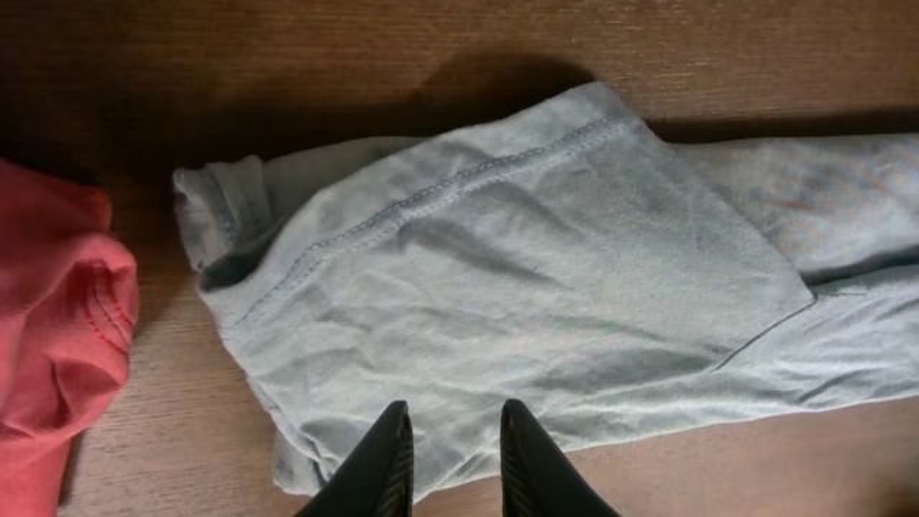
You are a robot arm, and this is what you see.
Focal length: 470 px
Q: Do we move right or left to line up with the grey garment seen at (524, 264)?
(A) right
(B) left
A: (A)
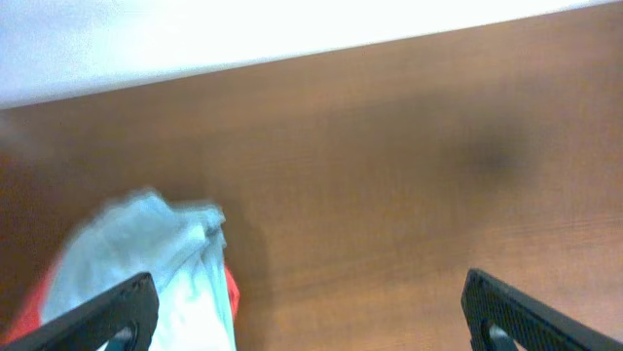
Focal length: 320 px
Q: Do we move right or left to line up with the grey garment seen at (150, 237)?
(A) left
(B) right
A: (A)
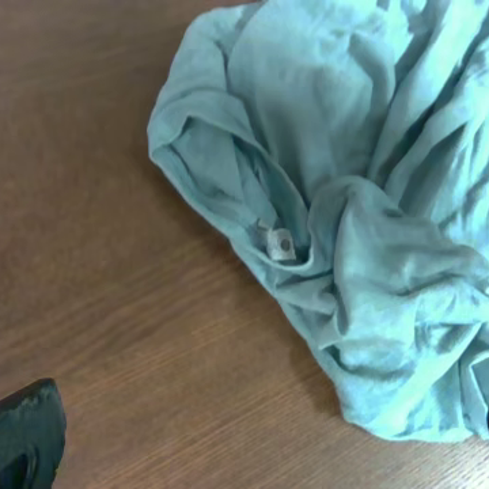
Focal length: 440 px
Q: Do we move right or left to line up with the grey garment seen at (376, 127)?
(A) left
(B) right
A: (B)
